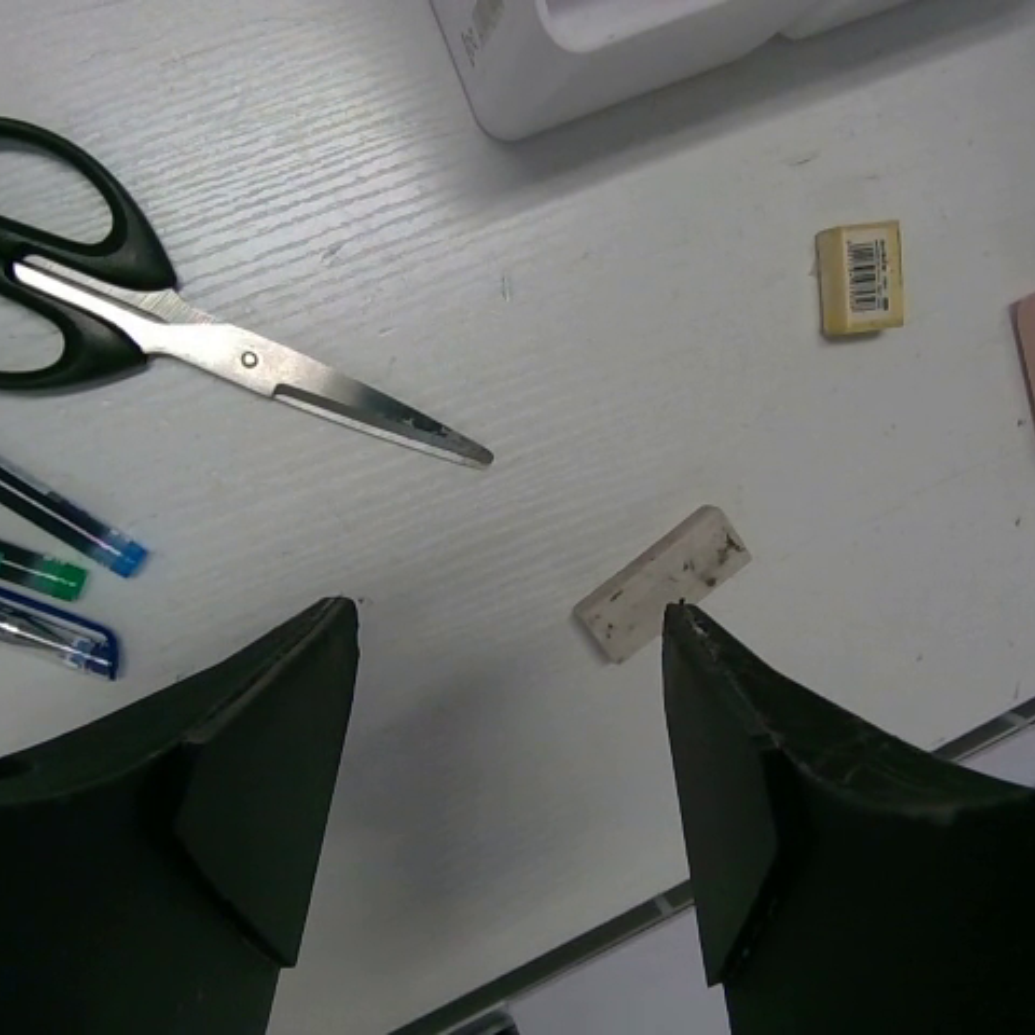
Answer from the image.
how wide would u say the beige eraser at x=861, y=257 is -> Roughly 2.5 centimeters.
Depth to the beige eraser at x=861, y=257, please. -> Looks like 25.6 centimeters.
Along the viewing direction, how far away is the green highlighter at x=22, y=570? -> I'd estimate 21.6 centimeters.
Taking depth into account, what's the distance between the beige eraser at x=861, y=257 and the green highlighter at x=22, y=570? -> My estimate is 25.2 centimeters.
